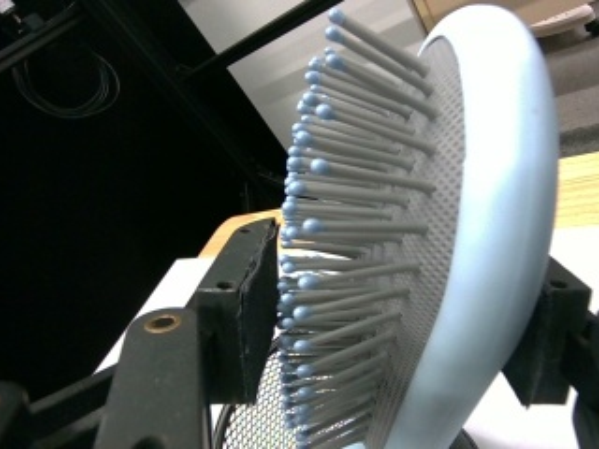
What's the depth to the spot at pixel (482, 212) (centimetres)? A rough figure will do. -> 6 centimetres
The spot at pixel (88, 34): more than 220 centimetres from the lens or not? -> no
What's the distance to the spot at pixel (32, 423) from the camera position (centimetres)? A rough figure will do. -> 7 centimetres
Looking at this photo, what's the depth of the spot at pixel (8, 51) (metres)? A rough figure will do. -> 1.14 metres
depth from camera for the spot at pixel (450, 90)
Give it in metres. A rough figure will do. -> 0.07 metres
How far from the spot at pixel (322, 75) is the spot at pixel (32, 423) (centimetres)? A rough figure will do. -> 8 centimetres
